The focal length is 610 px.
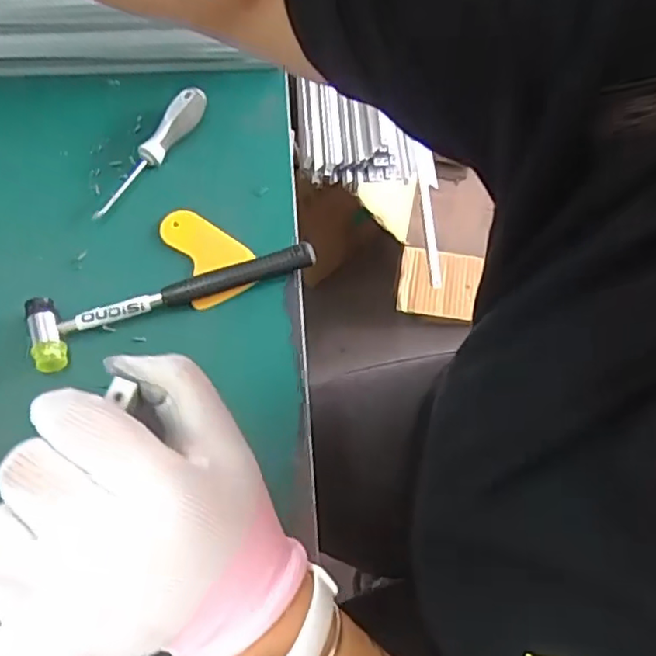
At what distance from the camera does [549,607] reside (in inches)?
9.90

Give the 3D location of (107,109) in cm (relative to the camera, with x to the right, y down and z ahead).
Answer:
(-21.4, -21.1, 61.9)

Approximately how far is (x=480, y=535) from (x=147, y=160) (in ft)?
1.510

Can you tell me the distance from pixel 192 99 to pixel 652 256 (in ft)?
1.568

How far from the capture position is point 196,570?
22.9cm

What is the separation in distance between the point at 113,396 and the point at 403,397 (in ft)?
1.544

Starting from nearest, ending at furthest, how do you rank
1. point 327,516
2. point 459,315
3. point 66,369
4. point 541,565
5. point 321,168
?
point 541,565
point 66,369
point 327,516
point 321,168
point 459,315

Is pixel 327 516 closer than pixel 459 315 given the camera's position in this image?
Yes

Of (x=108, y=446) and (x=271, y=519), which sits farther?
(x=271, y=519)

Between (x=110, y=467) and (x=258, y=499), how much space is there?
6.8 cm

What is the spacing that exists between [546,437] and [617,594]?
0.224 feet

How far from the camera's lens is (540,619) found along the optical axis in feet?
0.832

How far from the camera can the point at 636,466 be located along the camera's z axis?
234 mm

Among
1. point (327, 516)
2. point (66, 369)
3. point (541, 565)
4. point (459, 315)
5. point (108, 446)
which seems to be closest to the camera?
point (108, 446)

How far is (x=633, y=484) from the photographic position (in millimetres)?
233

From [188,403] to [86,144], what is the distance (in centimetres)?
45.0

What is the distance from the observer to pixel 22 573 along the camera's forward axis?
0.199 meters

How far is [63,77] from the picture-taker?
0.637 metres

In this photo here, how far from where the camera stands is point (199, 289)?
53.0cm

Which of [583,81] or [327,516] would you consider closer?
[583,81]

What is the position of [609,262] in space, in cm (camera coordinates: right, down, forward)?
(11.3, -2.6, 24.3)

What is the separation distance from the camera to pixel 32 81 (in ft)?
2.087

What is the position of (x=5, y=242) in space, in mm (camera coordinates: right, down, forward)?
(-289, -76, 567)
